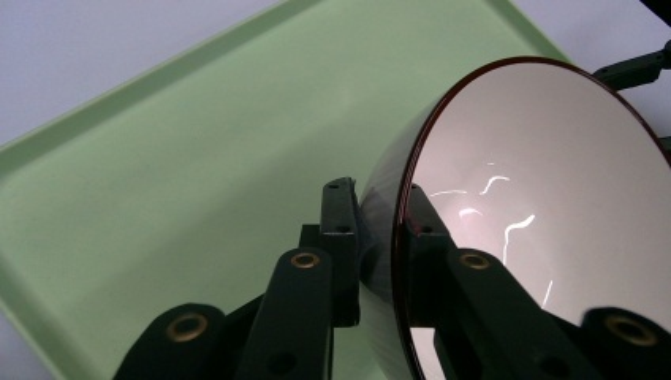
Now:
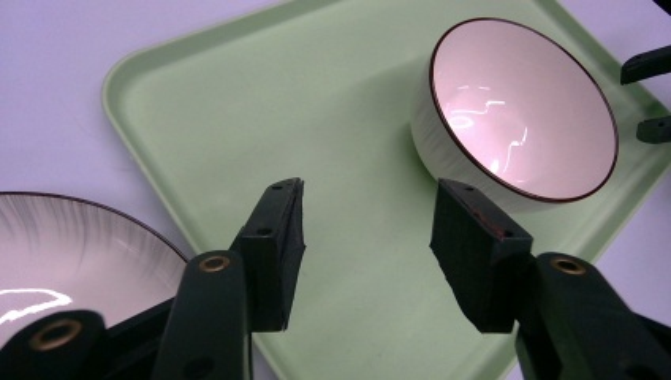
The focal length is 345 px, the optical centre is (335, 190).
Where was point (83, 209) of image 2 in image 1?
out of view
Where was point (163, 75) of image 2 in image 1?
[35, 172]
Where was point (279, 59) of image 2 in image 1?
[184, 126]
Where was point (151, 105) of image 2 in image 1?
[21, 215]
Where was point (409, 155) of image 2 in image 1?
hidden
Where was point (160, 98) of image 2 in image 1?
[33, 205]
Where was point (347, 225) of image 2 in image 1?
hidden
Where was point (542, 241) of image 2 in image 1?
hidden
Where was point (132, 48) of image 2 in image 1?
out of view
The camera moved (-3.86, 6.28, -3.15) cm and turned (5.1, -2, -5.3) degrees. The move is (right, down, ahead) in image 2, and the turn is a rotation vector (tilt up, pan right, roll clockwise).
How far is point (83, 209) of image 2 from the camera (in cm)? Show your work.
In image 1: out of view, so can't triangulate
Estimated depth ≈ 14.8 cm
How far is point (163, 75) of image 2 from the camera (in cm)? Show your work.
In image 1: (35, 172)
Lens distortion: small
With the camera's turn undone = (35, 172) rotated by (-5.1, 2, 5.3) degrees = (58, 177)
Disparity in x = 58 - 163 = -105 px
Pixels from centre = 58 - 335 = -277 px
Depth = (focal length × move right - pixels from centre × move ahead) / disparity = (345 × (-3.86) - (-277) × (-3.15)) / (-105) = (-1331.7 - 872.55) / (-105) = -2204.25 / (-105) = 21.0 cm
